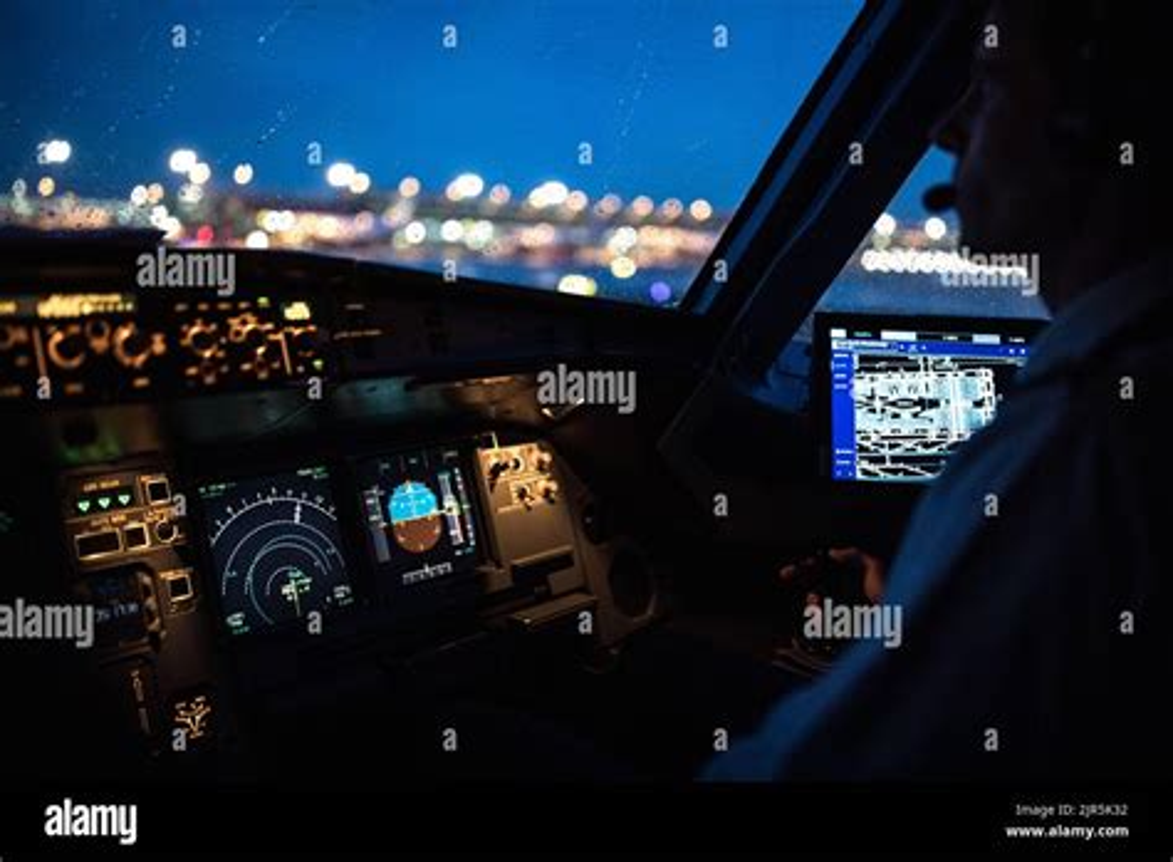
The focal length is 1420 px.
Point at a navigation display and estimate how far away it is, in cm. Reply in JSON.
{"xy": [914, 392], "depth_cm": 142.6}
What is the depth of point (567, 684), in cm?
156.2
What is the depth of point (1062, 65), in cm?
80.0
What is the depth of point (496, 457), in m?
1.540
